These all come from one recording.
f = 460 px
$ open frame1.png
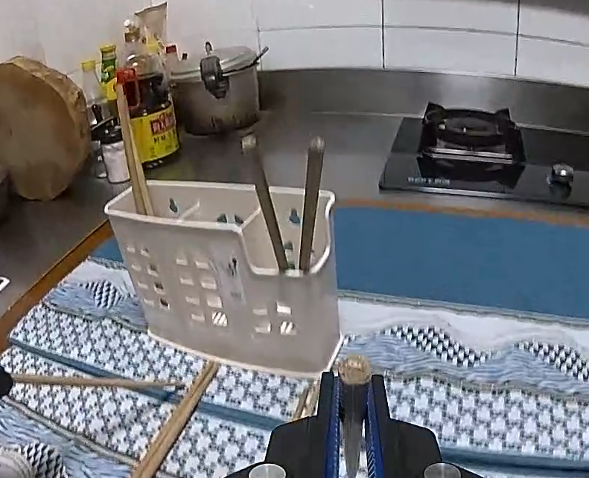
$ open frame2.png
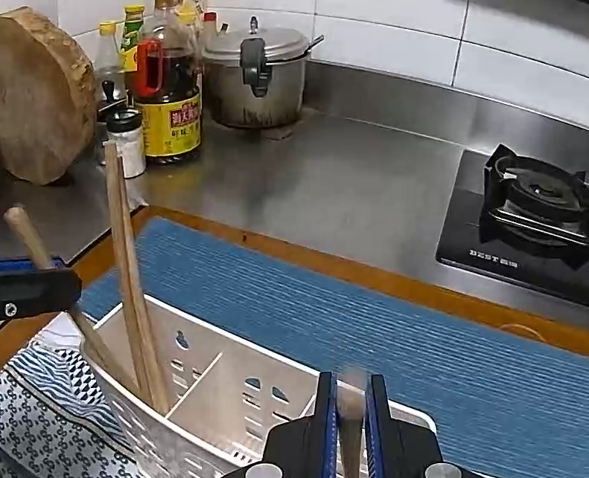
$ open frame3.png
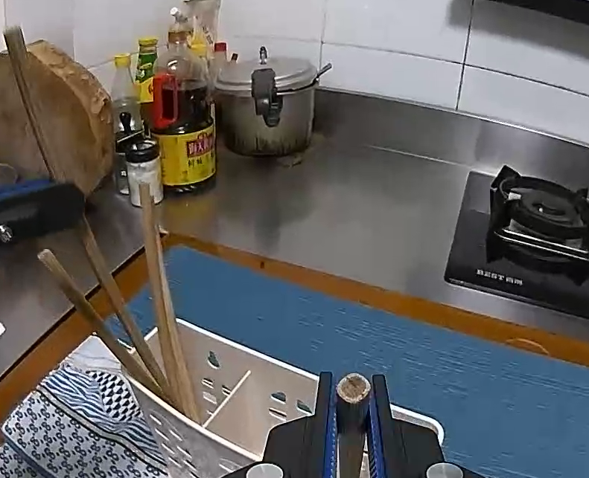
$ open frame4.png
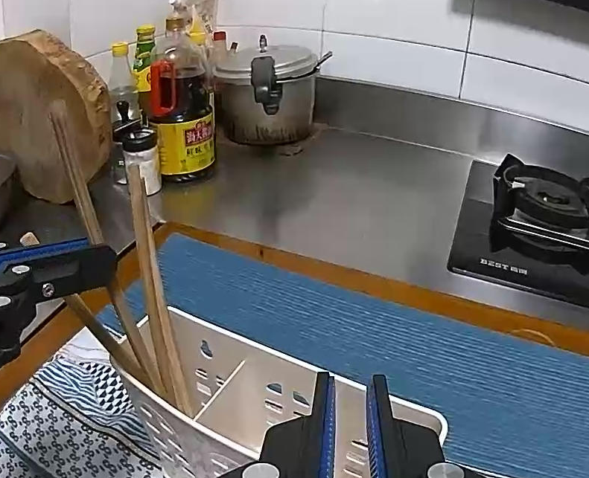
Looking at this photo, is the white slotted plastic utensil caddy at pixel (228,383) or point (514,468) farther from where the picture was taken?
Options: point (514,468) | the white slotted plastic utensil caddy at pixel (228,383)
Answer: point (514,468)
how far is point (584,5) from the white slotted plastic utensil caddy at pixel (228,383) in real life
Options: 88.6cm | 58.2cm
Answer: 88.6cm
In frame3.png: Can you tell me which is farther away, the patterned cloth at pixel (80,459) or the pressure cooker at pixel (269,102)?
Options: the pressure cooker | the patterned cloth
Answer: the pressure cooker
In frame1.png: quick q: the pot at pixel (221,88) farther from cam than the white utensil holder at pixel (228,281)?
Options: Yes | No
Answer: Yes
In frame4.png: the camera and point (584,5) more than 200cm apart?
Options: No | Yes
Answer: No
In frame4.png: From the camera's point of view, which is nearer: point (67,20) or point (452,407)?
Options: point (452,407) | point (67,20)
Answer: point (452,407)
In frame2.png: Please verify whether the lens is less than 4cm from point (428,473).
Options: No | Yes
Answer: No
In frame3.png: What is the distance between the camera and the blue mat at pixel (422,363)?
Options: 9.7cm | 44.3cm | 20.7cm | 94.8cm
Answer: 44.3cm
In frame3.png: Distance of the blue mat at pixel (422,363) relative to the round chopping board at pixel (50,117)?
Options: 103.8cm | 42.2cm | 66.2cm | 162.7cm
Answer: 66.2cm
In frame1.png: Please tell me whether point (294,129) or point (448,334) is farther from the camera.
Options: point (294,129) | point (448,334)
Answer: point (294,129)
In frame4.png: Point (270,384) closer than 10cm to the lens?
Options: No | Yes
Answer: No
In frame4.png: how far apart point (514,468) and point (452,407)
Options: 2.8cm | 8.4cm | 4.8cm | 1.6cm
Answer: 8.4cm
